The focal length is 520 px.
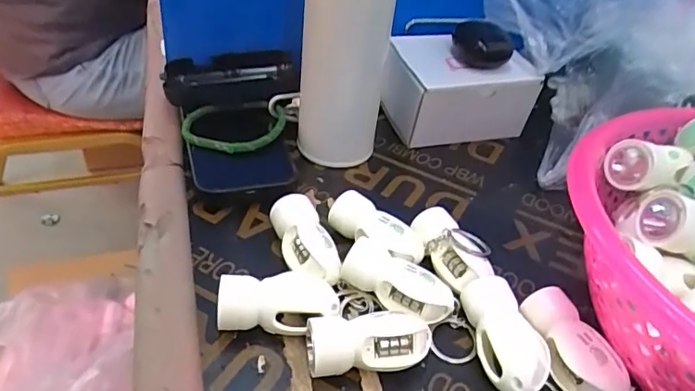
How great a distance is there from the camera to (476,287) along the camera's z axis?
307 mm

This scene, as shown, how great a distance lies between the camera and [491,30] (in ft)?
1.479

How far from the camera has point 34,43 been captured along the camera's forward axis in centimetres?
87.0

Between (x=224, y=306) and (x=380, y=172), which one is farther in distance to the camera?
(x=380, y=172)

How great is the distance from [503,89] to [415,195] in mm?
125

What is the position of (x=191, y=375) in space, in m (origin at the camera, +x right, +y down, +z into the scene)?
(-0.078, 0.090, 0.262)

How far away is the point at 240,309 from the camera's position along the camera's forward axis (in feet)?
0.930

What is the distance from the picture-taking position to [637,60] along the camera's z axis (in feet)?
1.320

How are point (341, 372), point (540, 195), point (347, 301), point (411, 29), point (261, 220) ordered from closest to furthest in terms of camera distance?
point (341, 372) < point (347, 301) < point (261, 220) < point (540, 195) < point (411, 29)

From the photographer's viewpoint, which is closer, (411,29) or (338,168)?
(338,168)

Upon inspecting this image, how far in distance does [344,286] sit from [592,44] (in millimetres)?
308

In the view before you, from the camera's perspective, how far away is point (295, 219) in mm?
335

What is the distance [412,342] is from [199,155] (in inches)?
8.82

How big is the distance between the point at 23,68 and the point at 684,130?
0.977 metres

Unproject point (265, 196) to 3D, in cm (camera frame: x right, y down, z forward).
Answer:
(-6.0, 0.1, 38.0)

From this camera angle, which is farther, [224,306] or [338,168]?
[338,168]

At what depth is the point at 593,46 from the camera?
449 mm

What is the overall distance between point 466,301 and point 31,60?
889 millimetres

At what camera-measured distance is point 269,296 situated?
28.7cm

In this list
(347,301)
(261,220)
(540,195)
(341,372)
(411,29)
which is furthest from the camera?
(411,29)

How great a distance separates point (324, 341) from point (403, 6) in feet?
1.006

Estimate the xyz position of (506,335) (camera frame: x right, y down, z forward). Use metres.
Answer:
(0.085, 0.075, 0.282)

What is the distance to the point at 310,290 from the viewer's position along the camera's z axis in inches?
11.46
